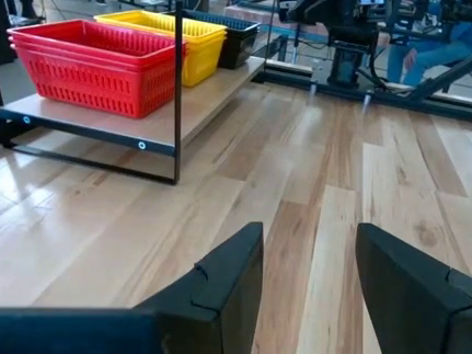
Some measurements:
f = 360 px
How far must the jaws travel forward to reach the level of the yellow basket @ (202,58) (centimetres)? To be level with the yellow basket @ (202,58), the gripper must still advance 41.5 cm.
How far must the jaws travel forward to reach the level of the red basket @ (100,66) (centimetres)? To be level with the red basket @ (100,66), the gripper must still advance 26.6 cm.
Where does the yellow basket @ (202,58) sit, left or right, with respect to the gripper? To center on the yellow basket @ (202,58), the arm must translate left.
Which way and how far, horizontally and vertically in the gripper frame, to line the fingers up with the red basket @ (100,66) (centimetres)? To center the red basket @ (100,66) on the tool axis, the gripper moves 19.2 cm left and 4.1 cm up.
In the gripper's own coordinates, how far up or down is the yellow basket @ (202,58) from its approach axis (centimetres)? The TCP, moving up or down in the tool frame to center on the yellow basket @ (202,58), needs to go 4.4 cm up.
